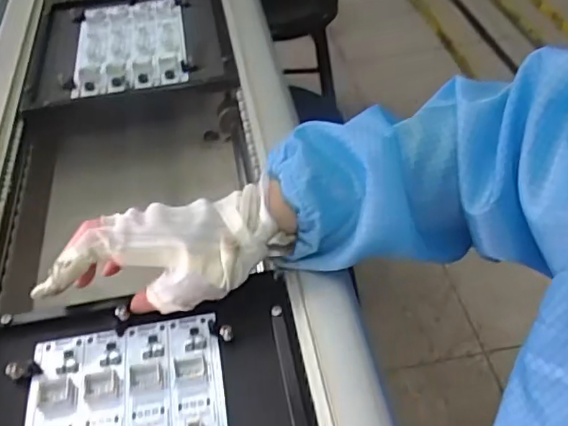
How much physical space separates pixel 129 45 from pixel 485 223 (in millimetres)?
480

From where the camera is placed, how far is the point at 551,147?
0.349 meters

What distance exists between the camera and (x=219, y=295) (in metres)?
0.399

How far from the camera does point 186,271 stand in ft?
1.251

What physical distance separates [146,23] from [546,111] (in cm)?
53.8

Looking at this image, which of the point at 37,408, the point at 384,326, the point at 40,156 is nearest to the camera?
the point at 37,408

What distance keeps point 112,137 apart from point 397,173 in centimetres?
39.8

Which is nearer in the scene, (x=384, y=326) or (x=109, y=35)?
(x=109, y=35)

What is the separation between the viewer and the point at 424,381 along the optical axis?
46.43 inches

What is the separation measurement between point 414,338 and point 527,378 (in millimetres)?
922

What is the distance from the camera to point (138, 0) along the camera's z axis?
0.760m

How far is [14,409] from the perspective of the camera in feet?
1.234

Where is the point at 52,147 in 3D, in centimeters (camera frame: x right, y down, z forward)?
(-25.2, -7.0, 62.3)

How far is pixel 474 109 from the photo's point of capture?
39.6 centimetres

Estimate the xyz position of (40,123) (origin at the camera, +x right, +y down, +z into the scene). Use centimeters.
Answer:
(-25.9, -9.4, 61.0)

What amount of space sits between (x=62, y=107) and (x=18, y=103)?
0.050 m

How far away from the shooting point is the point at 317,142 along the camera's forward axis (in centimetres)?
40.8

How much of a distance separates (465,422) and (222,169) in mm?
794

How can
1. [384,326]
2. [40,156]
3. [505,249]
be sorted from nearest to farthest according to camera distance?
[505,249]
[40,156]
[384,326]

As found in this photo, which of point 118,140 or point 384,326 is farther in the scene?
point 384,326

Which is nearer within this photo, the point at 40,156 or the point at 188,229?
the point at 188,229

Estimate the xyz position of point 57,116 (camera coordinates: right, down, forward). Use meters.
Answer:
(-0.243, -0.103, 0.615)

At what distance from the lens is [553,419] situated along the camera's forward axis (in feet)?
0.945
